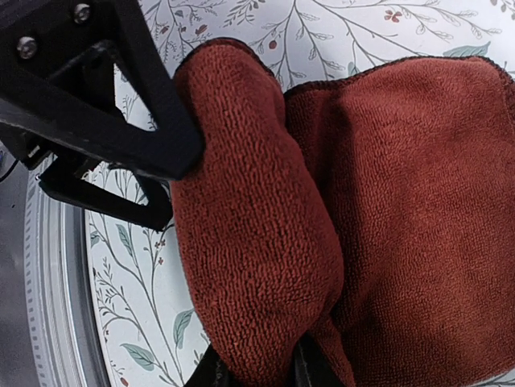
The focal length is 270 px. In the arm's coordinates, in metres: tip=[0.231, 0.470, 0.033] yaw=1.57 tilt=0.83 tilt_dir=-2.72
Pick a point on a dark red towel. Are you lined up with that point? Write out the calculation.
Dark red towel: pixel (346, 207)
Spot straight below the gripper: (262, 332)
Gap right in the picture ≈ 0.032 m
Gap up in the picture ≈ 0.046 m
Picture right, in the arm's axes = (cos(yaw), sin(yaw)) = (cos(1.57), sin(1.57)) = (0.001, 1.000)
Picture up, in the arm's axes = (-sin(yaw), cos(yaw)) = (-1.000, 0.001)
Move = gap right × picture right + gap up × picture up = 0.032 × (0.001, 1.000) + 0.046 × (-1.000, 0.001) = (-0.046, 0.032) m
New position = tip + move = (0.231, 0.470) + (-0.046, 0.032) = (0.185, 0.502) m
Distance to move = √((-0.046)² + 0.032²) = 0.056 m
Lined up (within 0.02 m)? 0.056 ≥ 0.02, so no
